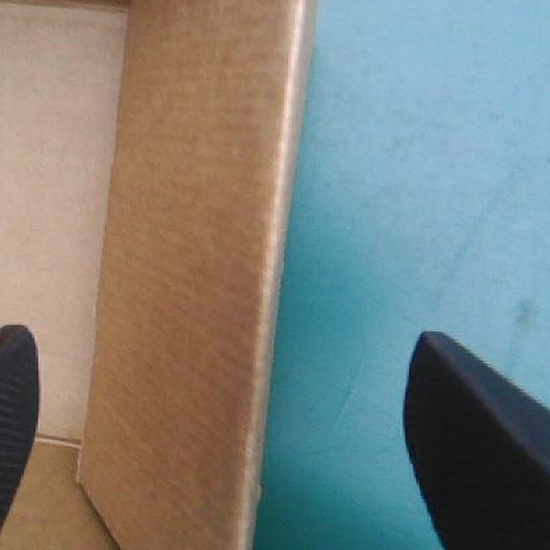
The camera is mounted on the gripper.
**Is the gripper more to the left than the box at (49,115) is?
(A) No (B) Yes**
A

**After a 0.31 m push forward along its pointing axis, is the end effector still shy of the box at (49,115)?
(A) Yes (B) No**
B

